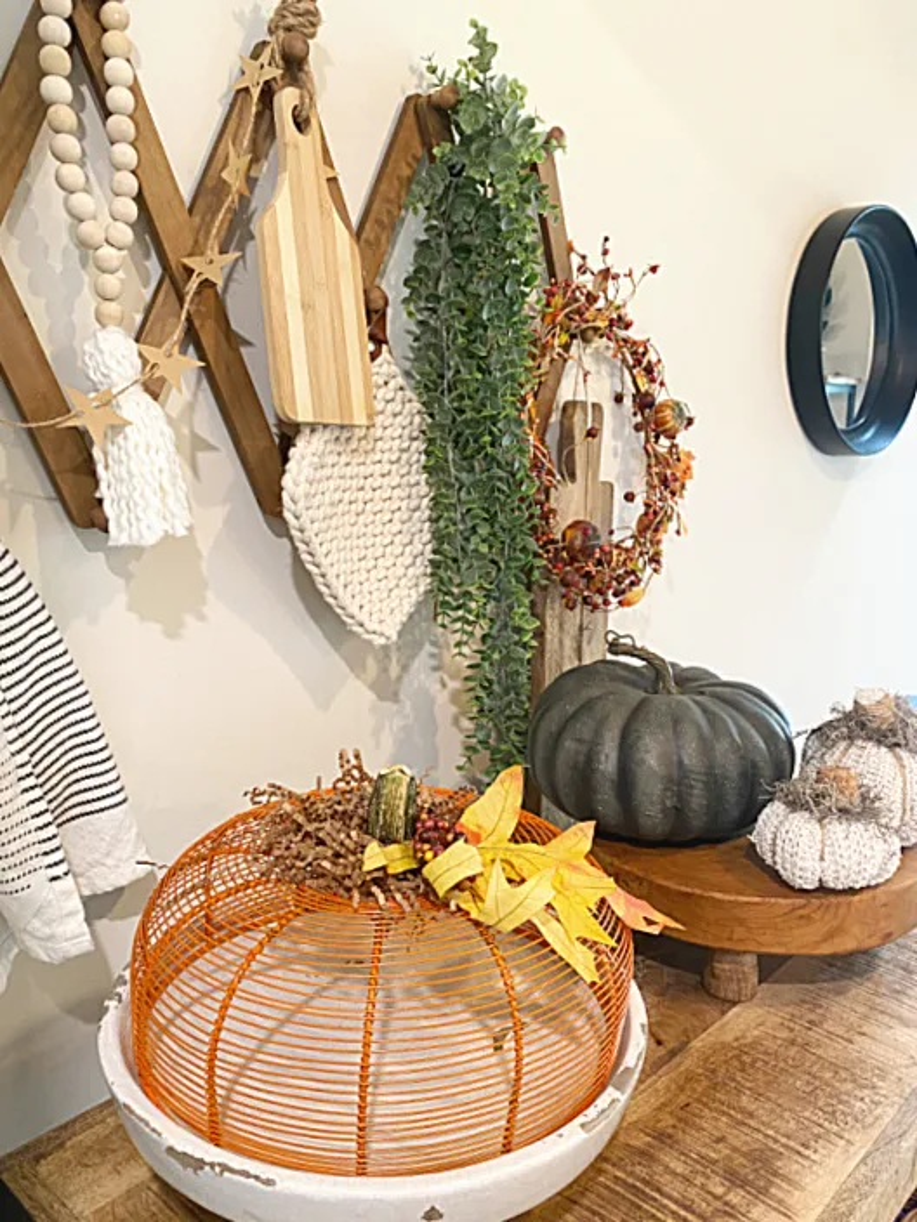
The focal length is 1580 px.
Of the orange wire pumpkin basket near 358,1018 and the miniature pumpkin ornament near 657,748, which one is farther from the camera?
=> miniature pumpkin ornament
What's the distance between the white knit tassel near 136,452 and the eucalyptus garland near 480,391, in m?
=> 0.36
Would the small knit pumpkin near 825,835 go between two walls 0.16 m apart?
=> Yep
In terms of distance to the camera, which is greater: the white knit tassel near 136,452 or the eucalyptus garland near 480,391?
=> eucalyptus garland
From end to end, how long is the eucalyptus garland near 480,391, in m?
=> 0.70
